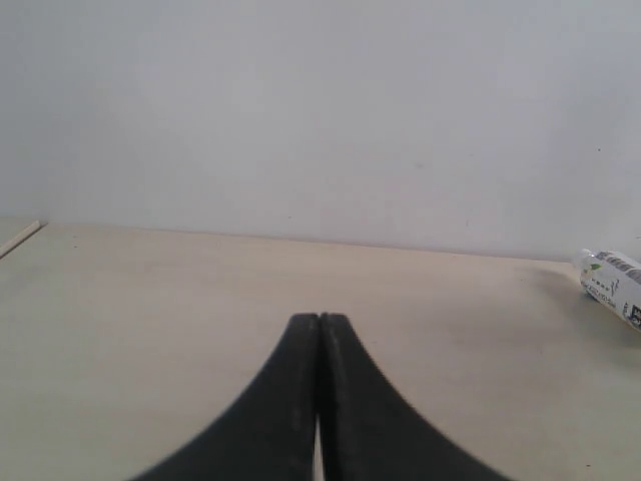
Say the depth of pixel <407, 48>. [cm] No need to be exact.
59 centimetres
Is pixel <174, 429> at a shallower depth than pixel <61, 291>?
yes
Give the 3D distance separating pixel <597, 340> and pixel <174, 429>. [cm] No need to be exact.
44 centimetres
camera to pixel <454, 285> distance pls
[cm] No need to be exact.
63 centimetres
